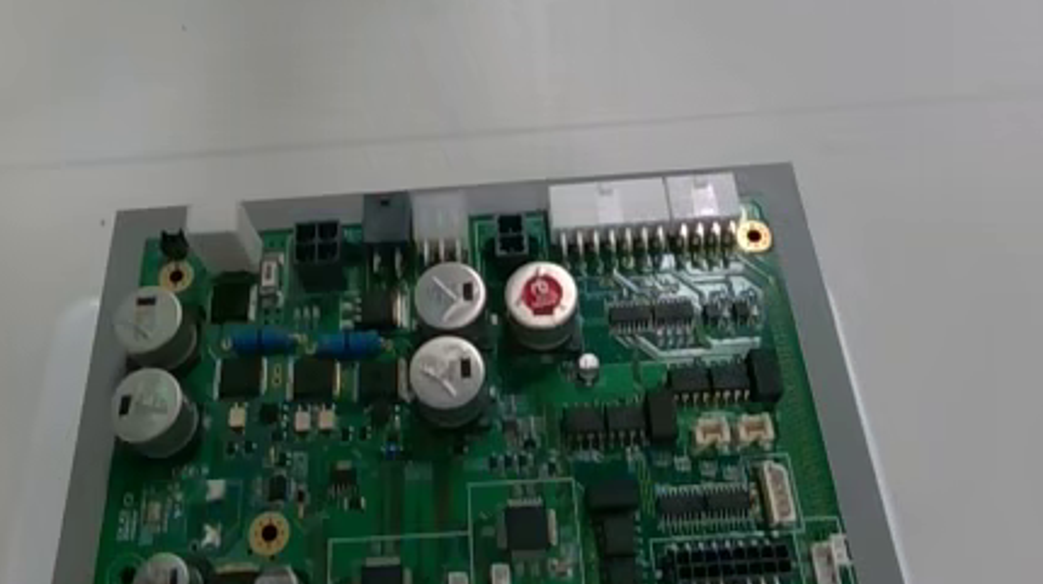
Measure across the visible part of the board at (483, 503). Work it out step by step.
Actual size ≈ 17.5 cm
Edges: (103, 521), (832, 487)
Size in the image = sqrt((832 - 103)^2 + (521 - 487)^2) = 730 px
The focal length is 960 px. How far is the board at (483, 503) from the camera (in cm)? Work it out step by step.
Distance from the camera = focal length * actual size / size in the image = 960 * 17.5 / 730 = 23.0 cm
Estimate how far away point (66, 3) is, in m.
0.534
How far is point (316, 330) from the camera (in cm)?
25.3
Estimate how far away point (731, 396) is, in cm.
23.4
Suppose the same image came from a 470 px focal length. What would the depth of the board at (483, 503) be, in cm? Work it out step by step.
Distance from the camera = focal length * actual size / size in the image = 470 * 17.5 / 730 = 11.3 cm
